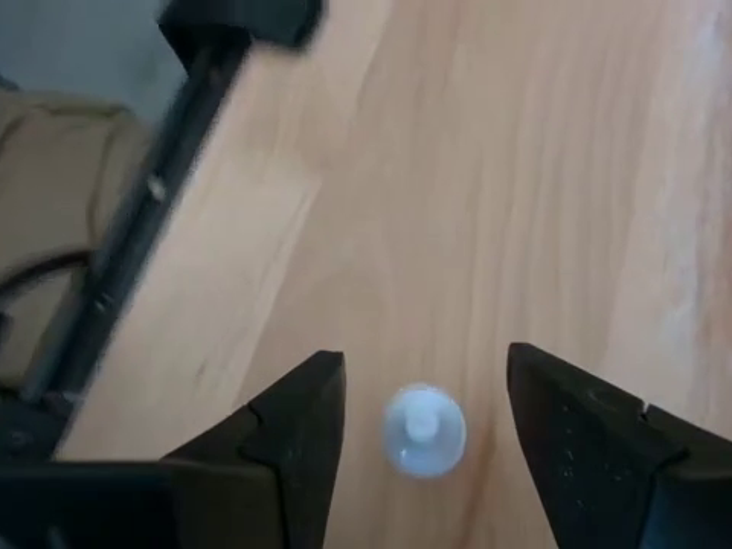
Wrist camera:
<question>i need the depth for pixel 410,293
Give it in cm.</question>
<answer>Pixel 410,293 sits about 14.3 cm away.</answer>
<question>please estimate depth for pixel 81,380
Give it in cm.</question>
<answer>14.6 cm from the camera.</answer>
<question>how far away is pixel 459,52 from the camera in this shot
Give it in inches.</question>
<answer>Roughly 6.7 in from the viewpoint.</answer>
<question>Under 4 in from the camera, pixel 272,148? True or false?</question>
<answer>False.</answer>
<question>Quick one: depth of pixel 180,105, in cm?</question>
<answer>Looks like 17.8 cm.</answer>
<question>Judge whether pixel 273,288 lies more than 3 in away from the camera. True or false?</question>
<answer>True.</answer>
